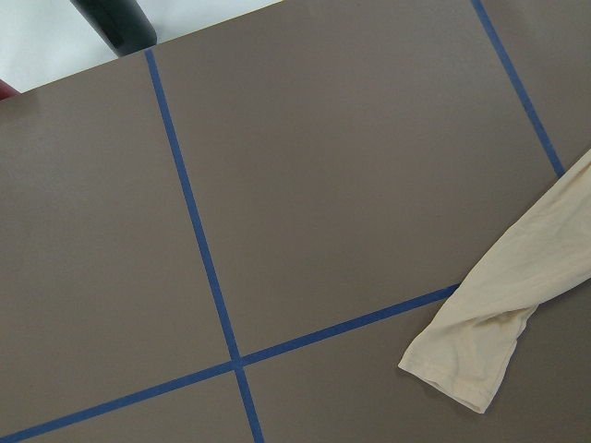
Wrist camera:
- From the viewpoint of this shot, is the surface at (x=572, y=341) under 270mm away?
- No.
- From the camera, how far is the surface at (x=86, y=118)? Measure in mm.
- Its depth is about 526mm.
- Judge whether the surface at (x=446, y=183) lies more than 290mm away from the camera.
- Yes.
